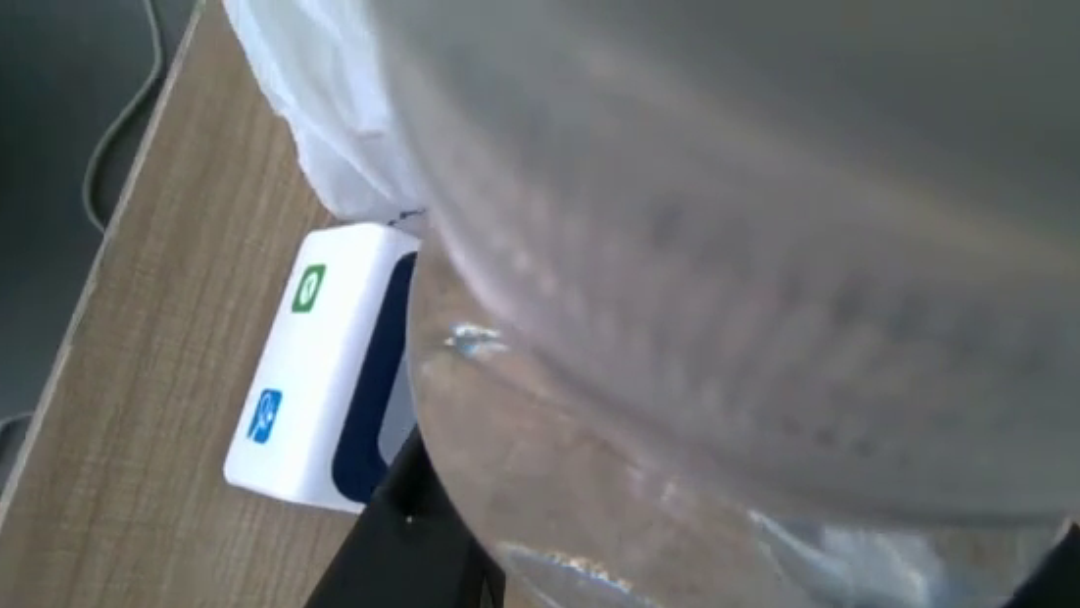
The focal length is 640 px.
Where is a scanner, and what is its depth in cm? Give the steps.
Pixel: (318, 383)
Edge pixels: (297, 502), (393, 230)
Size in pixels = √((393 - 297)² + (502 - 230)²) = 288 px
Actual size ≈ 10.6 cm
Distance from the camera = focal length · actual size / size in pixels = 640 · 10.6 / 288 = 23.6 cm
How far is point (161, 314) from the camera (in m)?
0.23
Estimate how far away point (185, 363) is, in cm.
23.7
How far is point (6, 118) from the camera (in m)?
0.61
